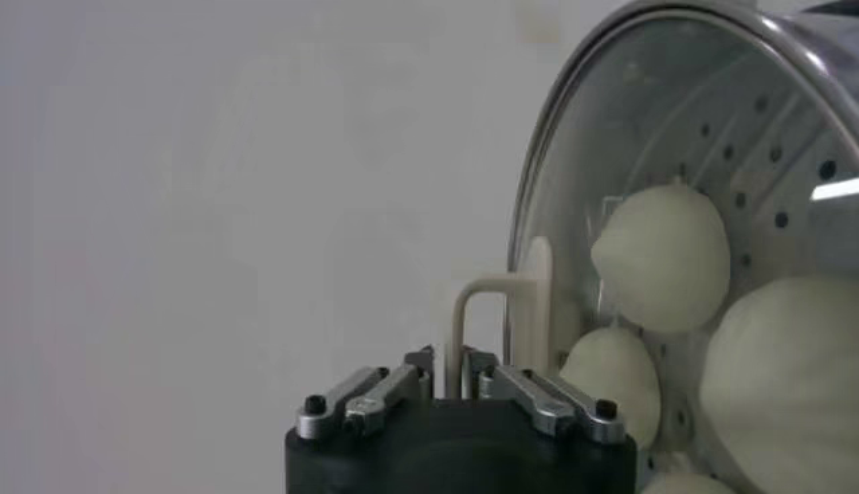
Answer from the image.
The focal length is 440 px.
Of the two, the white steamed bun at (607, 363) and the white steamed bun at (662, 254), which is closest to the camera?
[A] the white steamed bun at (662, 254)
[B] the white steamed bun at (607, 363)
A
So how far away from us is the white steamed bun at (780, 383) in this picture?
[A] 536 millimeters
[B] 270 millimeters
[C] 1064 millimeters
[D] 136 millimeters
D
